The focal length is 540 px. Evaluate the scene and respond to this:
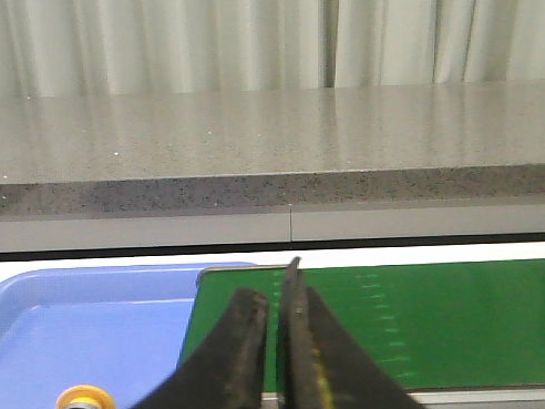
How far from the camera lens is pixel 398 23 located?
1.092 m

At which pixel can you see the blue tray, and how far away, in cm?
(55,323), 51.5 cm

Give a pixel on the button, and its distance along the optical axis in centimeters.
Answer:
(83, 408), 35.7 centimeters

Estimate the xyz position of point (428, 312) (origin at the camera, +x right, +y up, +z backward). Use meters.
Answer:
(0.108, -0.074, -0.377)

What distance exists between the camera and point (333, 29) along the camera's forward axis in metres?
1.116

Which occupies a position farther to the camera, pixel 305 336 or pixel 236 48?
pixel 236 48

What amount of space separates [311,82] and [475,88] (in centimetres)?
33.6

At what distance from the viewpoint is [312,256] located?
0.627 metres

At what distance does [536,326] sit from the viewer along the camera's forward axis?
35.4cm

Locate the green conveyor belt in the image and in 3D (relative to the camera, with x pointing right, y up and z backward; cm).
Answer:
(453, 323), at (12.1, -7.9, -36.4)

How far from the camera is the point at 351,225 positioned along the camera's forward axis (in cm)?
63.5

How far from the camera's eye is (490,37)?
1.110 meters

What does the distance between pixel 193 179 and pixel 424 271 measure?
29.0cm

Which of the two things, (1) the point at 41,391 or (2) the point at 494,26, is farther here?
(2) the point at 494,26

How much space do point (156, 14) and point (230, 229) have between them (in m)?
0.677

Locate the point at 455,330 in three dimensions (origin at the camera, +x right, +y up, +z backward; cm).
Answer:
(11.9, -8.2, -35.6)

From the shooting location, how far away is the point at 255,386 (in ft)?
0.281

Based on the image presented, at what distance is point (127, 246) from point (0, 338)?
0.624 ft

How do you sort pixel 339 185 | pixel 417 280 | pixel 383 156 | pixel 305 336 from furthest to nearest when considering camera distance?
pixel 383 156
pixel 339 185
pixel 417 280
pixel 305 336

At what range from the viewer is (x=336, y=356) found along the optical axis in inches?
3.36
